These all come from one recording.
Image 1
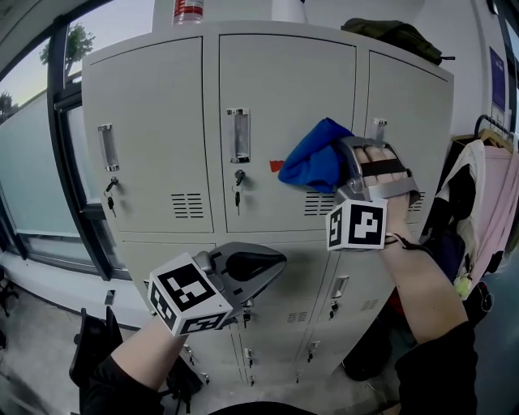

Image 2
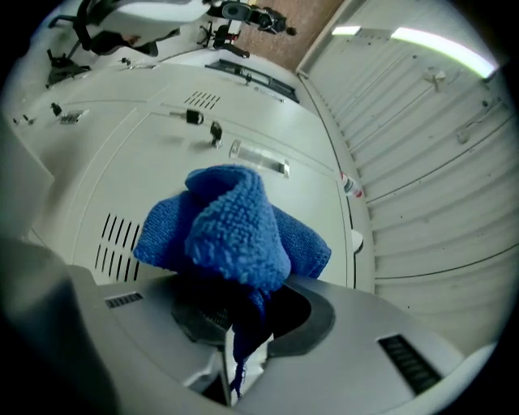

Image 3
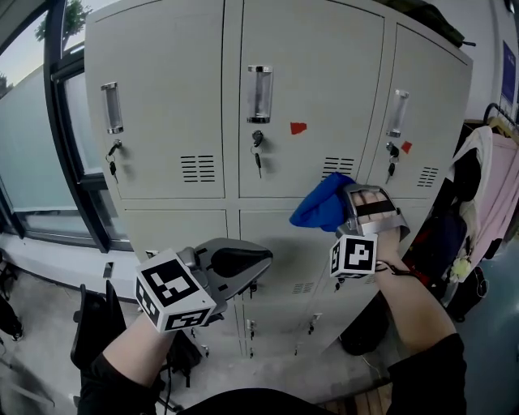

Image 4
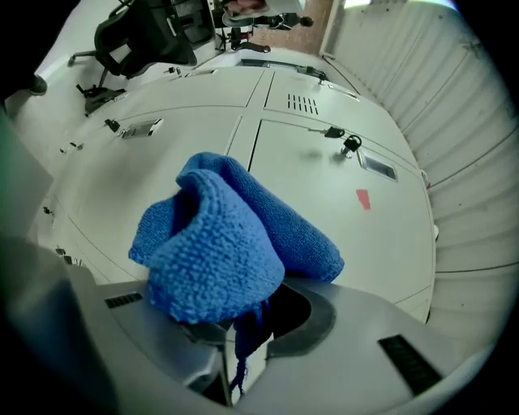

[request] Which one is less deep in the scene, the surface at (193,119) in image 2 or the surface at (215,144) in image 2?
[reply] the surface at (193,119) in image 2
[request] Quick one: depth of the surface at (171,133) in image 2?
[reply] 5.9 inches
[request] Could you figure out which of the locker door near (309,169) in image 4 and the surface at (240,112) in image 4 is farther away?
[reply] the surface at (240,112) in image 4
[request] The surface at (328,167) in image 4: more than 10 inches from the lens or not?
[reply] no
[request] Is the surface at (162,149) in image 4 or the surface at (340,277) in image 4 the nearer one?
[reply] the surface at (340,277) in image 4
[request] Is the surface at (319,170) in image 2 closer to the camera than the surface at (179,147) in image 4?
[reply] no
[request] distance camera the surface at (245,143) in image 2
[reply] 7.7 inches
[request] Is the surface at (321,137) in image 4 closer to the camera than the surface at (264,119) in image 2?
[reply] yes
